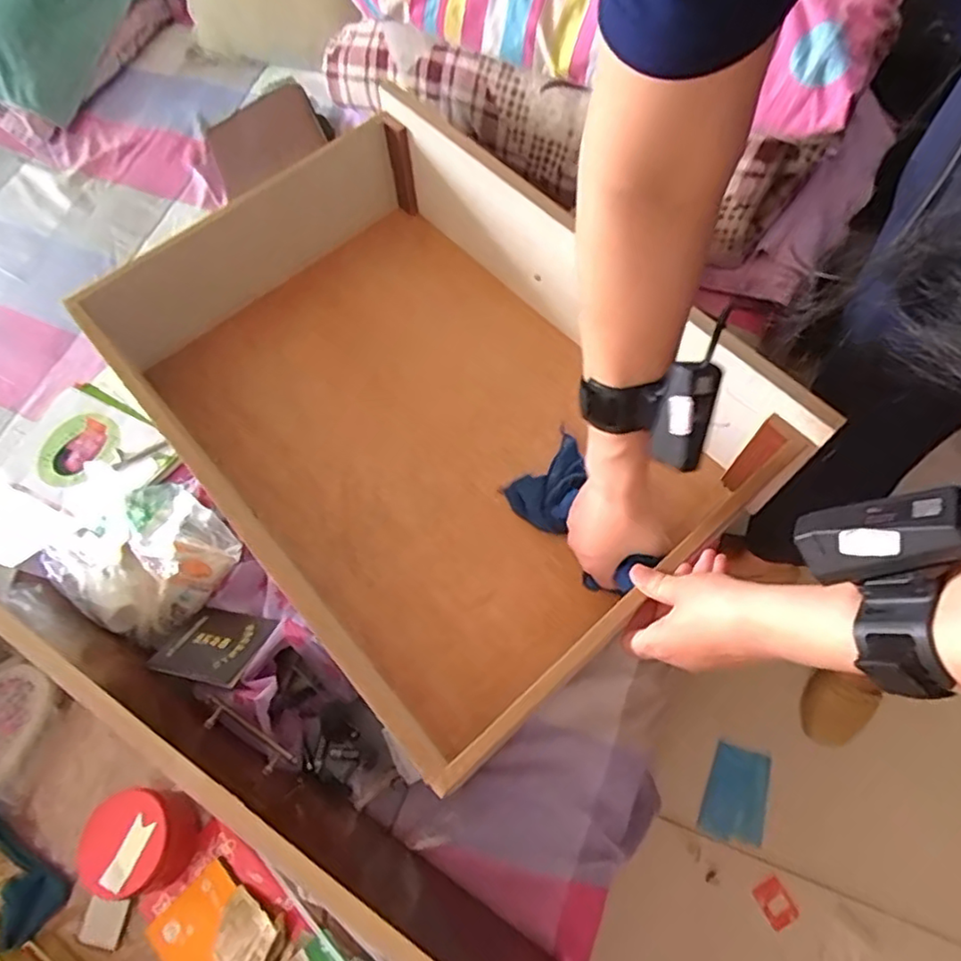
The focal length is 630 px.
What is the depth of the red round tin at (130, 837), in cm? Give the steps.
Endpoints: (77, 846), (197, 846)
Physical size ≈ 9.6 cm
Apparent size = 197 − 77 = 120 px
Depth = focal length × physical size / apparent size = 630 × 9.6 / 120 = 50.4 cm
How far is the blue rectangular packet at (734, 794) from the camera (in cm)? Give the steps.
Endpoints: (747, 749), (727, 841)
Physical size ≈ 14.1 cm
Apparent size = √((747 − 727)² + (841 − 749)²) = 94 px
Depth = focal length × physical size / apparent size = 630 × 14.1 / 94 = 94.5 cm
